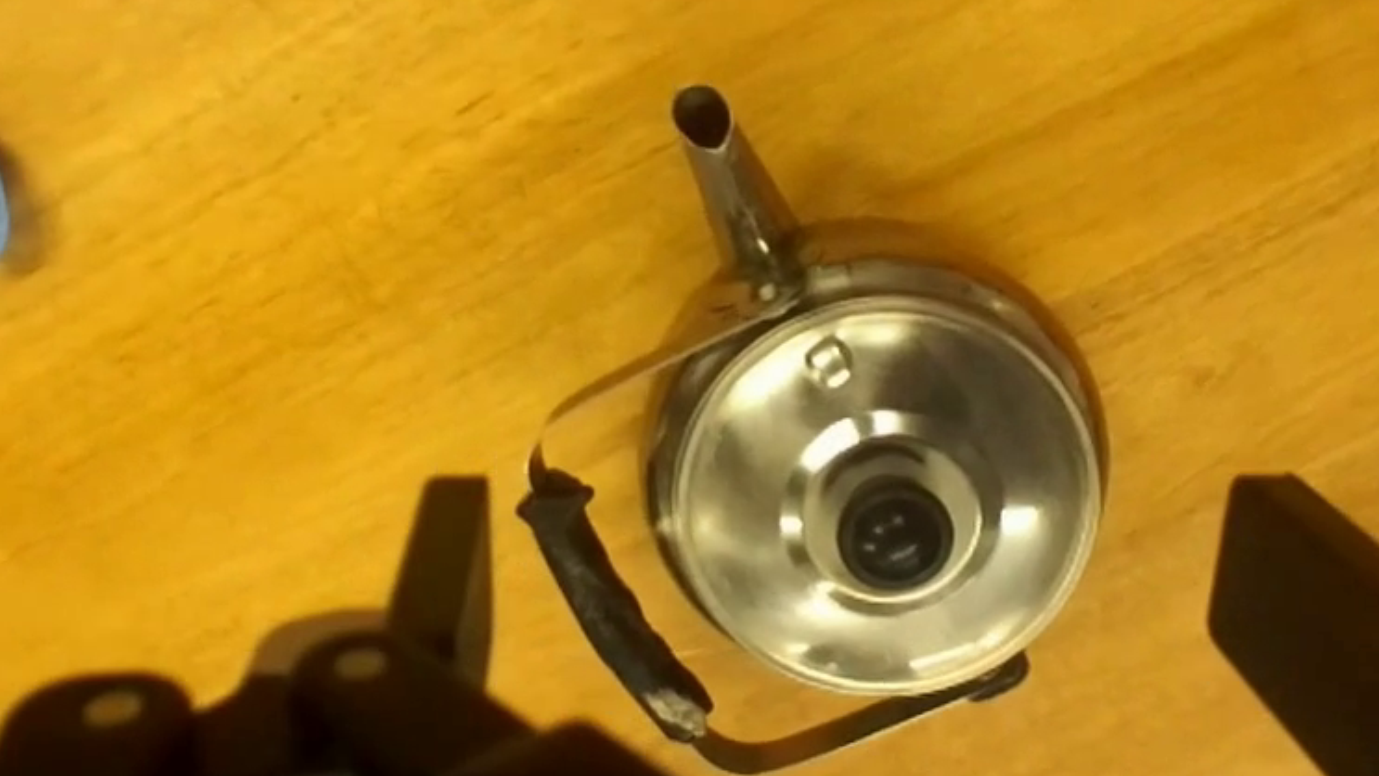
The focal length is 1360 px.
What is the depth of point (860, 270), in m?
0.304
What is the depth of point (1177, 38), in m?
0.351
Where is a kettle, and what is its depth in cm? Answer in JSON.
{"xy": [860, 409], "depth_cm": 29.6}
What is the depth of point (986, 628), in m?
0.311
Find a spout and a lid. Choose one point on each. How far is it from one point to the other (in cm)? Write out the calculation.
Spout: at (752, 223), depth: about 31.0 cm
Lid: at (876, 524), depth: about 28.8 cm
Difference in the image plane: about 7.0 cm
Depth difference = 31.0 - 28.8 = 2.2 cm
Distance = sqrt(difference in the image plane^2 + depth difference^2) = sqrt(7.0^2 + 2.2^2) = 7.3 cm
